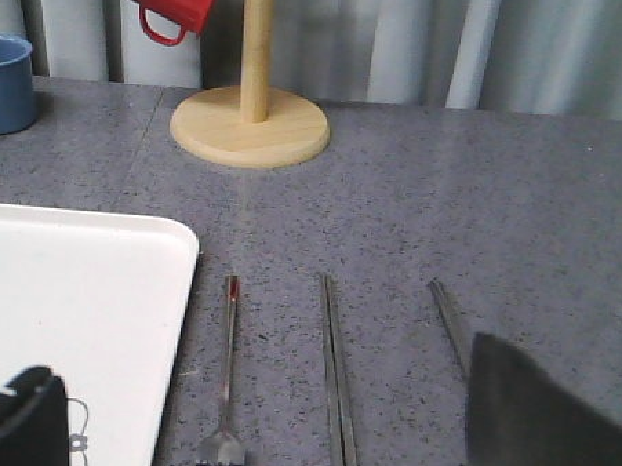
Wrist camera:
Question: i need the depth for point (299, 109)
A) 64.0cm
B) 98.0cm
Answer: A

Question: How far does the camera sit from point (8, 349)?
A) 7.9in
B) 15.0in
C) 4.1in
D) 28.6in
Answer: B

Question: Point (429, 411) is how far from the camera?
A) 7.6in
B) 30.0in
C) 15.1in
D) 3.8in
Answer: C

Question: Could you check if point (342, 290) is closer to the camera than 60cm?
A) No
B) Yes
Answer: B

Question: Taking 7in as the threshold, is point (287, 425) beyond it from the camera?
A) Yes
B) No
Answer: A

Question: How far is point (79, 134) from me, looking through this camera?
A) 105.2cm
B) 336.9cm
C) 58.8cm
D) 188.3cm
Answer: C

